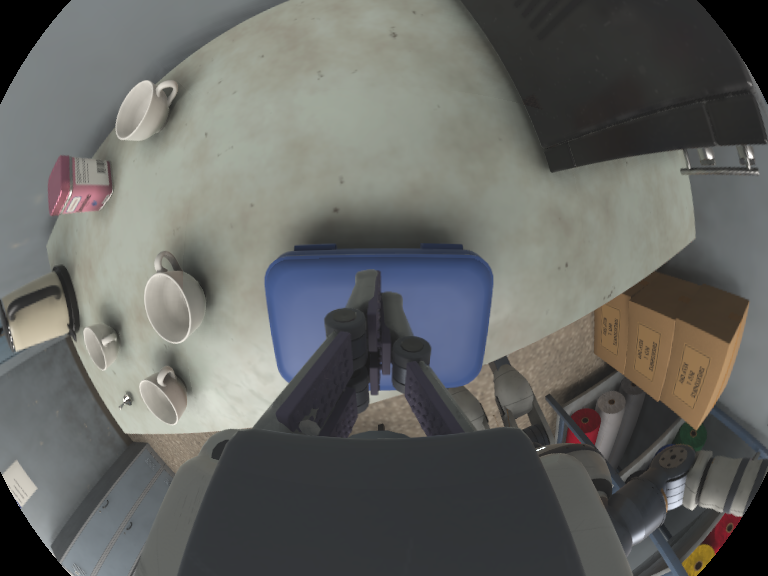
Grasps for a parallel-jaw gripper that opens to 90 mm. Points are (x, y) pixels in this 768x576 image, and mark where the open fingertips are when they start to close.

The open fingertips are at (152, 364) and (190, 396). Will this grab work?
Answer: Yes

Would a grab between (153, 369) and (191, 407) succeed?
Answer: Yes

